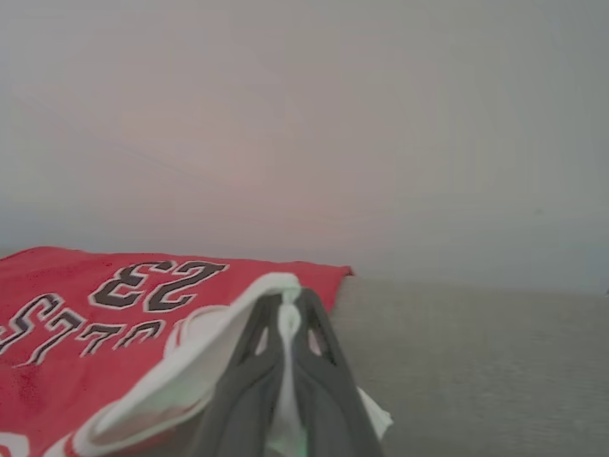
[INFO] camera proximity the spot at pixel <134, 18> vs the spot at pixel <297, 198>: the spot at pixel <134, 18>
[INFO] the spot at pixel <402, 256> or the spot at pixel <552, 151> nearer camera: the spot at pixel <552, 151>
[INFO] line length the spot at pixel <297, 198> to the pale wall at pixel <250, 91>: 123 mm
